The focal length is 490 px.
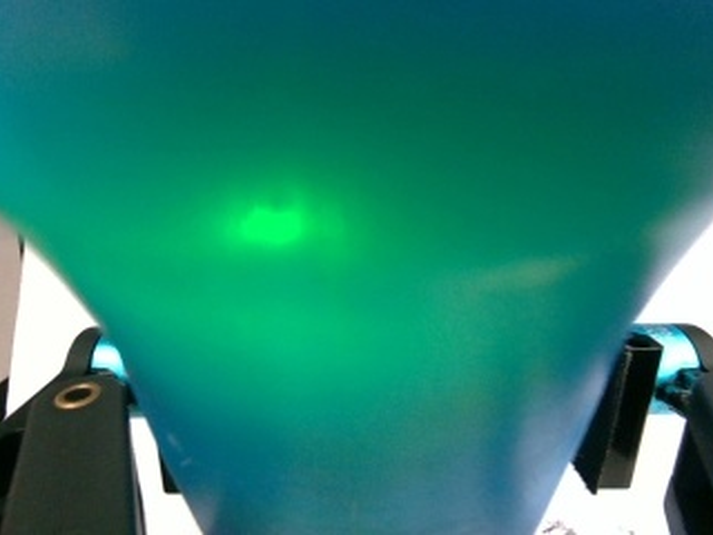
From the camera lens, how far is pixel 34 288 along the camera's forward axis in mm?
220

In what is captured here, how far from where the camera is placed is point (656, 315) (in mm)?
203

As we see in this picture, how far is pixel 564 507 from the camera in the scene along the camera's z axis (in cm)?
15.2

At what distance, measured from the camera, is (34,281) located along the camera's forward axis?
223 mm

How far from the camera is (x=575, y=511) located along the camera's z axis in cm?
15.2

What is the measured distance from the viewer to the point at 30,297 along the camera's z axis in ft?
0.711

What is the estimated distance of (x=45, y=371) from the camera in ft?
0.619

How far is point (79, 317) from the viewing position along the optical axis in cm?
20.7
